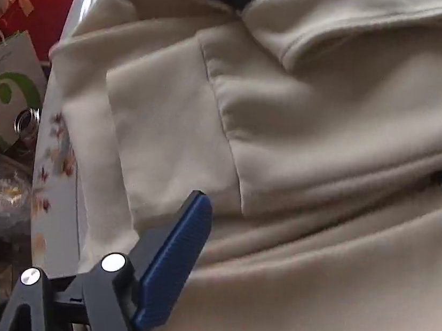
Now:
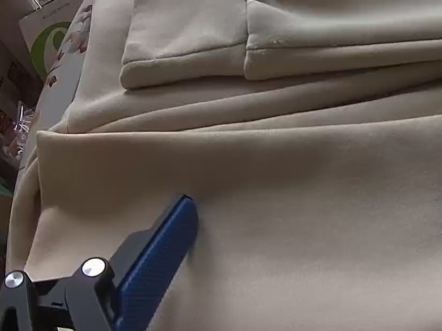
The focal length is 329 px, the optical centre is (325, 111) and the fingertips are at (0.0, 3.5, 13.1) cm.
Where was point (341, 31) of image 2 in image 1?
[317, 171]
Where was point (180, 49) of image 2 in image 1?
[180, 195]
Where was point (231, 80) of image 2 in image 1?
[231, 219]
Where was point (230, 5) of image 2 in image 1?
[215, 145]
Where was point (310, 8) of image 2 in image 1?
[286, 140]
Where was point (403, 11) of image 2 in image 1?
[364, 133]
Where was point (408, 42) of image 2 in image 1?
[373, 173]
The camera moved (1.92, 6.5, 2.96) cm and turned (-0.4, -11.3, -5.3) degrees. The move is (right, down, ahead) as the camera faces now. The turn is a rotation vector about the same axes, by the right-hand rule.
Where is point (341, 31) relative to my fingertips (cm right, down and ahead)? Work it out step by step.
Match in image 1: (317, 171)
Lens distortion: small
Corrected for the turn = (317, 171) rotated by (0.4, 11.3, 5.3) degrees = (377, 171)
Shift in y = 171 - 31 = 140 px
Pixels from centre = 171 - 111 = 60 px
Depth = (focal length * move down - pixels from centre * move ahead) / shift = (329 * 6.5 - 60 * 2.96) / 140 = (2138.5 - 177.6) / 140 = 1960.9 / 140 = 14.0 cm
Right of the camera = (x - centre x) * depth / focal length = (341 - 325) * 14.0 / 329 = 0.7 cm
Down from the camera = (y - centre y) * depth / focal length = (31 - 111) * 14.0 / 329 = -3.4 cm
From the fingertips = (right, down, depth) - fingertips = (0.7, -3.4, 14.0) - (0.0, 3.5, 13.1) = (0.7, -6.9, 0.9) cm
If I closed now, would that point be between the fingertips? no
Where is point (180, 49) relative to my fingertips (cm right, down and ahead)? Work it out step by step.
Match in image 1: (180, 195)
Lens distortion: too large to triangulate
Estimated depth ~ 13.6 cm
Right of the camera ~ -6.5 cm
Down from the camera ~ -2.8 cm
From the fingertips = (right, down, depth) - fingertips = (-6.5, -2.8, 13.6) - (0.0, 3.5, 13.1) = (-6.5, -6.3, 0.5) cm
If I closed now, would that point be between the fingertips? no
